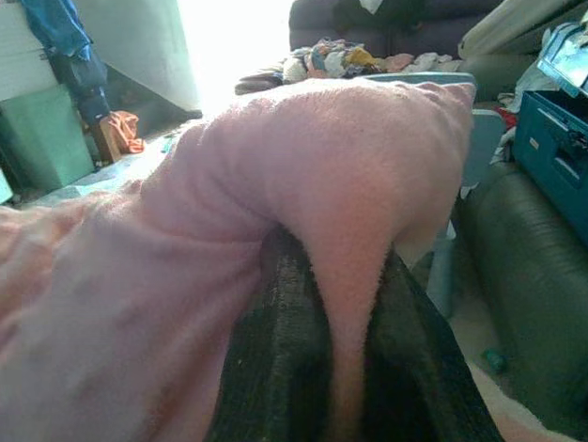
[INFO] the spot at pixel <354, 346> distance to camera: 6 centimeters.
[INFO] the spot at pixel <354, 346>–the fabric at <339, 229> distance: 2 centimeters.
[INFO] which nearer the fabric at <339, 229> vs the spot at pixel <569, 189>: The fabric at <339, 229>.
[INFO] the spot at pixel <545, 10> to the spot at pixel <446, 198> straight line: 159 centimeters.
